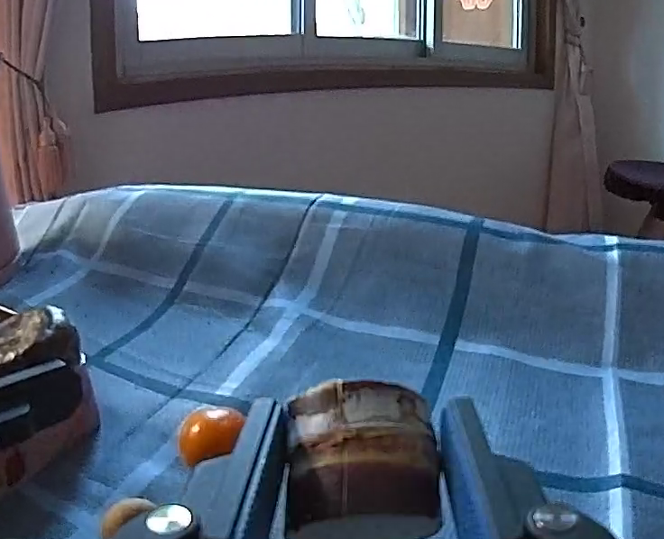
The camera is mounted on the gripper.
The depth of the surface at 30,30 is 89.7 cm.
The depth of the surface at 496,296 is 35.6 cm.
The depth of the surface at 89,323 is 38.0 cm.
The depth of the surface at 419,530 is 10.3 cm.
The depth of the surface at 336,294 is 38.4 cm.
The depth of the surface at 411,348 is 33.5 cm.
By my estimate, the surface at 208,99 is 130.4 cm from the camera.
Straight-line distance, the surface at 89,323 to the surface at 411,348: 23.3 cm.
